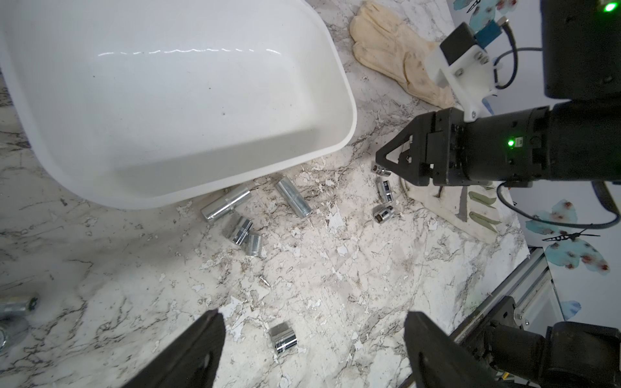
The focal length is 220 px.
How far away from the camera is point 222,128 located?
23.2cm

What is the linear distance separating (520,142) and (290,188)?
0.196 metres

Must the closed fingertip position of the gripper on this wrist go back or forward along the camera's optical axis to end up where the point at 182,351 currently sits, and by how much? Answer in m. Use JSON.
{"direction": "back", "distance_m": 0.025}

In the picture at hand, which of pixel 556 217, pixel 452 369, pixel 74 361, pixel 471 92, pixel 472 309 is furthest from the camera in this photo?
pixel 556 217

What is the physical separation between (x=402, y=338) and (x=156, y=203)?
0.323 metres

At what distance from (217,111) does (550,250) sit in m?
0.755

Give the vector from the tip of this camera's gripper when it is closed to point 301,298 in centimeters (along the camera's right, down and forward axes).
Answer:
(-1.3, 5.5, 14.8)

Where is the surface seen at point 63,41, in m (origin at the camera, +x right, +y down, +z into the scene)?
(-0.201, -0.118, 0.175)

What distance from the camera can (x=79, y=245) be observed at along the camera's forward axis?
17.1cm

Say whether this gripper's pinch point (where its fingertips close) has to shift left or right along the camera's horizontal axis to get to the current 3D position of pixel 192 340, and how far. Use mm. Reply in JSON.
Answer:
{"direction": "left", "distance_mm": 42}

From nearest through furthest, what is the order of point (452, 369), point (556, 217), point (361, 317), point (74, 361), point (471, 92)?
point (452, 369)
point (74, 361)
point (471, 92)
point (361, 317)
point (556, 217)

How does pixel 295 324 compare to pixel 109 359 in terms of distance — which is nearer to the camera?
pixel 109 359

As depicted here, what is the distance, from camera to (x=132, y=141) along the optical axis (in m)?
0.195

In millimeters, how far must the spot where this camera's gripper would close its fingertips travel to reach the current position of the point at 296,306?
158

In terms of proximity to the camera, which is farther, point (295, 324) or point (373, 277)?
point (373, 277)

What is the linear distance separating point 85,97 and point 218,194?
13.0 cm

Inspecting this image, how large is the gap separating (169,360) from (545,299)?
71.6cm

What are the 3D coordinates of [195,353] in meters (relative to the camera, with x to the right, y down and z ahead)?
(-0.041, 0.051, 0.076)

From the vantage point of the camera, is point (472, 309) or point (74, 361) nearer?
point (74, 361)

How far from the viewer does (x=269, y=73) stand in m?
0.267

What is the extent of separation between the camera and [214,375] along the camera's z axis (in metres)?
0.091

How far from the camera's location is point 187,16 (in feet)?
0.657

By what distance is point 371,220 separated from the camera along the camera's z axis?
307 mm

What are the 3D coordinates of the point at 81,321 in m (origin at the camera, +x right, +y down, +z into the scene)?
(-0.176, 0.088, 0.164)

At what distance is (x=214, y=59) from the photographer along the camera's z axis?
23.9 centimetres

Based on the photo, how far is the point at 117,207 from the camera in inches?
5.29

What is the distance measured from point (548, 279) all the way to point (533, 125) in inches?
23.08
